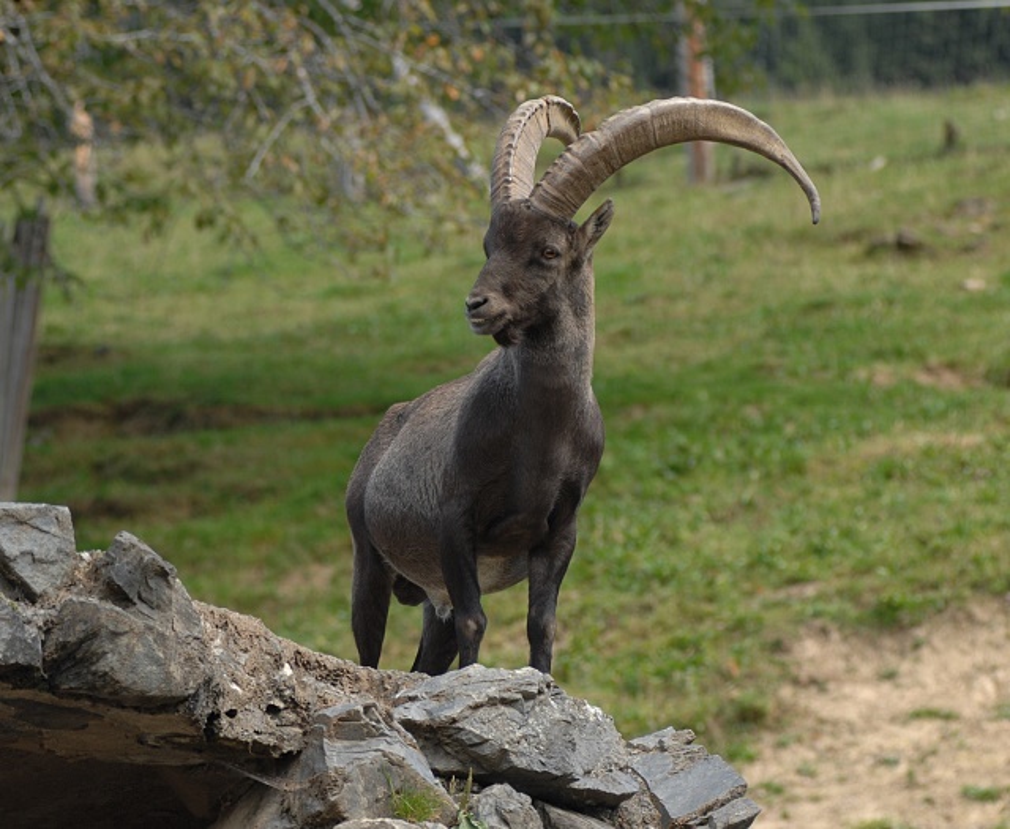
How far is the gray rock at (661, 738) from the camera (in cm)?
1360.2
